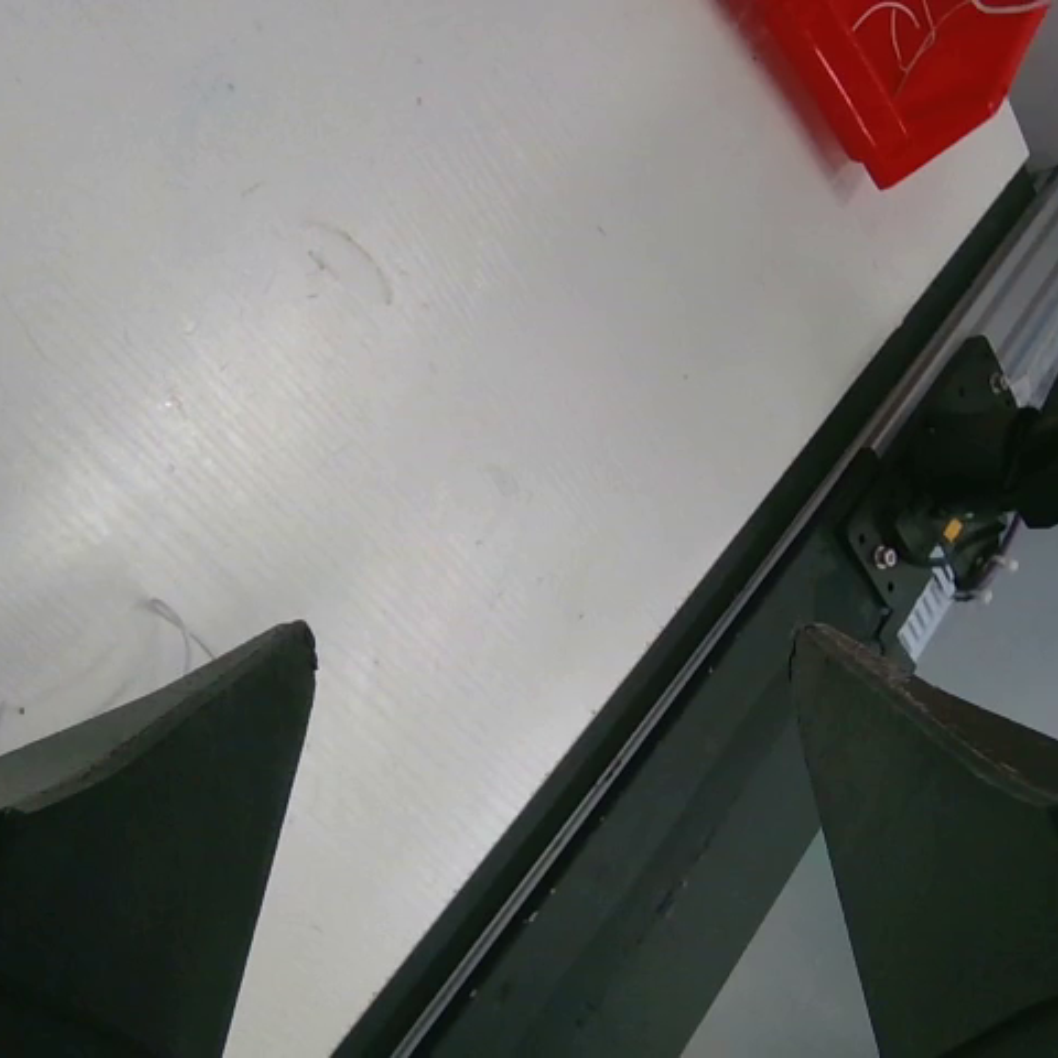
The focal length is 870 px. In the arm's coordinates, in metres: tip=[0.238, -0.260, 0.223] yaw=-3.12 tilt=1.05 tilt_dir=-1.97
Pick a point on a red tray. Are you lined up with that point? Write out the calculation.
Red tray: at (893, 120)
Spot straight below the gripper: (233, 600)
Gap right in the picture ≈ 0.331 m
Gap up in the picture ≈ 0.254 m
Picture right, in the arm's axes = (cos(yaw), sin(yaw)) = (cos(-3.12), sin(-3.12)) = (-1.000, -0.022)
Picture up, in the arm's axes = (-sin(yaw), cos(yaw)) = (0.022, -1.000)
Move = gap right * picture right + gap up * picture up = 0.331 * (-1.000, -0.022) + 0.254 * (0.022, -1.000) = (-0.325, -0.261) m
Target = tip + move = (0.238, -0.260) + (-0.325, -0.261) = (-0.087, -0.521) m
Length of the move = sqrt((-0.325)^2 + (-0.261)^2) = 0.417 m
Lined up (within 0.02 m)? 0.417 >= 0.02, so no
